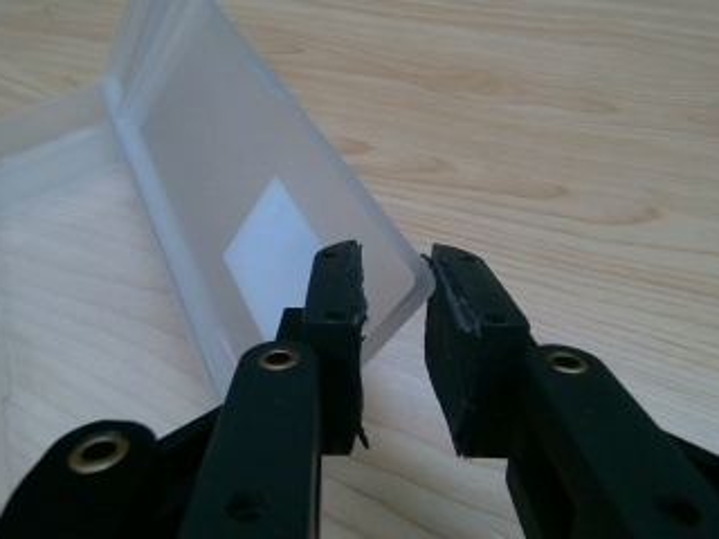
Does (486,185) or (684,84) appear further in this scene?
(684,84)

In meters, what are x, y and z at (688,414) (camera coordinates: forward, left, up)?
(0.141, -0.095, -0.042)

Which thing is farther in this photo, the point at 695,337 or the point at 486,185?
the point at 486,185

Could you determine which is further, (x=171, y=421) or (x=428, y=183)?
(x=428, y=183)

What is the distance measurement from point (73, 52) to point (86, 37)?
0.017 metres

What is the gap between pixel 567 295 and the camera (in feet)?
0.548

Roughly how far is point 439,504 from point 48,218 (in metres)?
0.198

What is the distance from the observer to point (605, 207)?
0.187m

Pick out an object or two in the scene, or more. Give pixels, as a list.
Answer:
- lid (250, 212)

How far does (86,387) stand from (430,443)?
0.116m

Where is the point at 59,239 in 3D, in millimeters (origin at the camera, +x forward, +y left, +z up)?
(205, 128, 13)

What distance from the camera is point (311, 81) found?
251 mm

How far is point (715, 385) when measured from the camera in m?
0.145

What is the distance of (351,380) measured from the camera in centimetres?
7.7

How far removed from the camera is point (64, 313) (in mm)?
183

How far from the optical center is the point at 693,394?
0.144 meters

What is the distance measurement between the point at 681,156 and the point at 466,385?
177 millimetres

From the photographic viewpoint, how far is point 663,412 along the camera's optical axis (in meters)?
0.142
